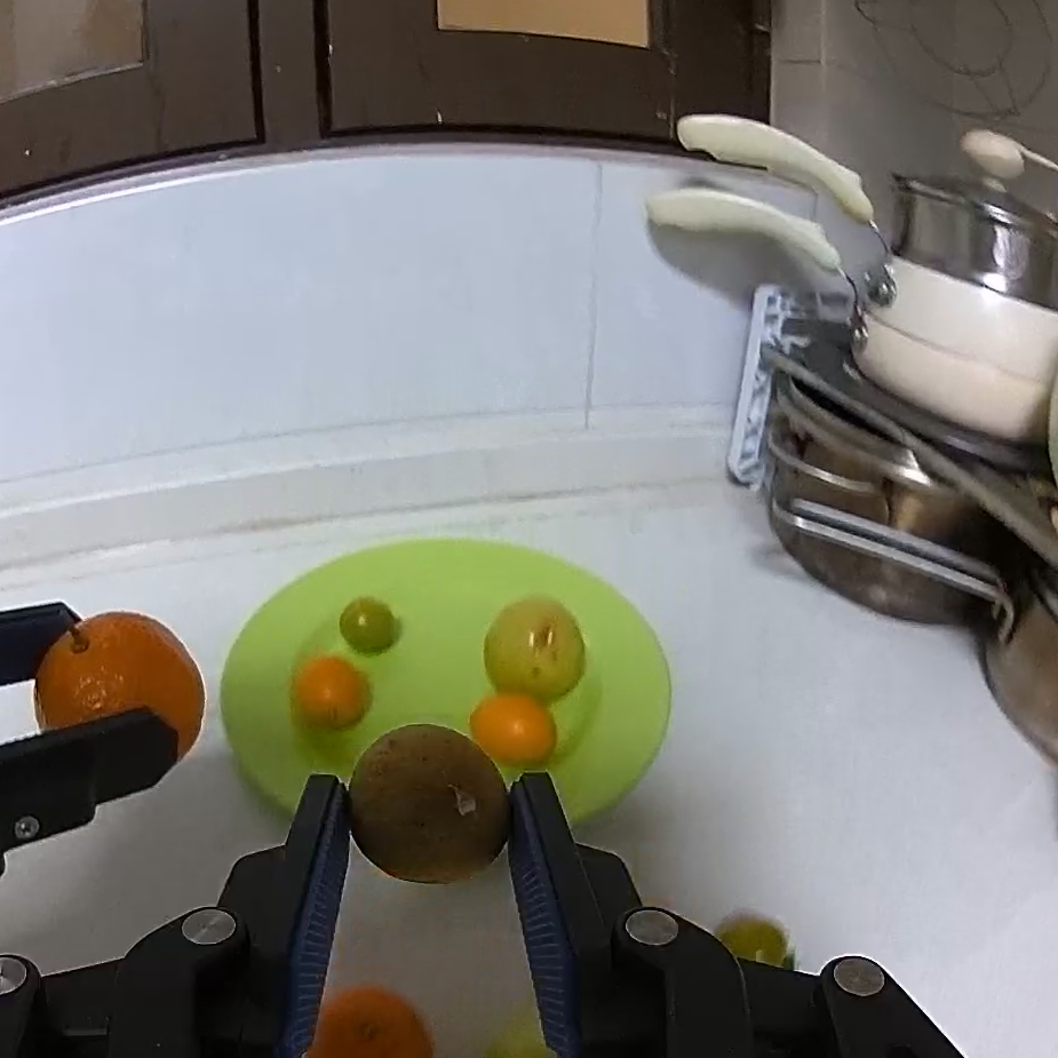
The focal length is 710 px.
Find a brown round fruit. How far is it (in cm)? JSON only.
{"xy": [430, 816], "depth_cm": 10.7}
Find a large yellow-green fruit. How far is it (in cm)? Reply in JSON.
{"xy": [535, 647], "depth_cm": 31.3}
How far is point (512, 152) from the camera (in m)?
0.390
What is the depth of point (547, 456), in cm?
49.4
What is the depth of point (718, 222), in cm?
37.1
